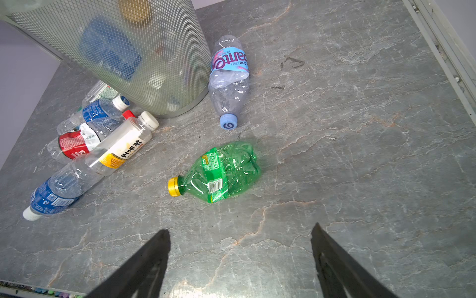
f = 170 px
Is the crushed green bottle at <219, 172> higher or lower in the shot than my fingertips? Higher.
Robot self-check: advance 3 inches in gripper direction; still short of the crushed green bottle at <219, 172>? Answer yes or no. Yes.
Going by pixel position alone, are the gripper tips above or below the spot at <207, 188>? Below.
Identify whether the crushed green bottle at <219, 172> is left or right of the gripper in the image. Left.
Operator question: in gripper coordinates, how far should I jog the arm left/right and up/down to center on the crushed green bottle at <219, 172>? Left by 1.3 inches and down by 3.1 inches.
